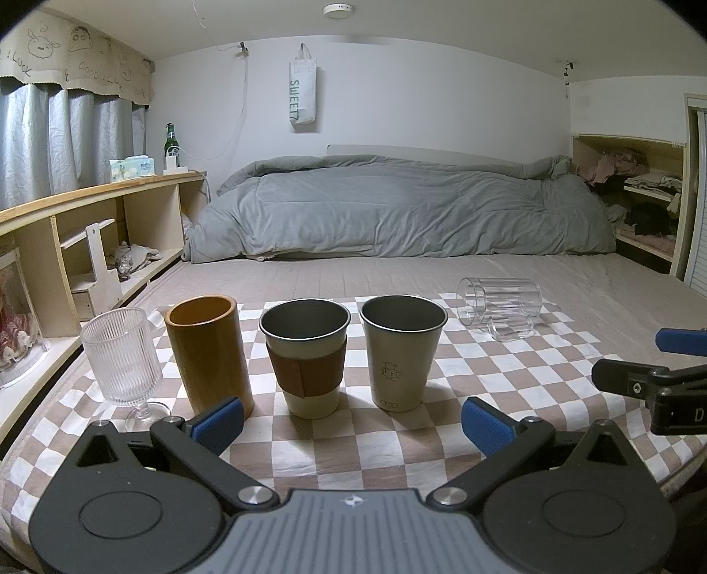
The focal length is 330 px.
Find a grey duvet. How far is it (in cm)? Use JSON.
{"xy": [397, 208], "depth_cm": 115.2}
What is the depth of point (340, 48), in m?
1.116
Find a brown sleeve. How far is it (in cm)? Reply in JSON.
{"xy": [308, 375], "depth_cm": 29.2}
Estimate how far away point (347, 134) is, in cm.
132.4
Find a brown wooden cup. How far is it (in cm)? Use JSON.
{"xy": [207, 348], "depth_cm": 27.0}
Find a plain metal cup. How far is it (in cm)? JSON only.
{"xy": [401, 348], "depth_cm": 29.1}
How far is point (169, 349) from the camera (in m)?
0.445
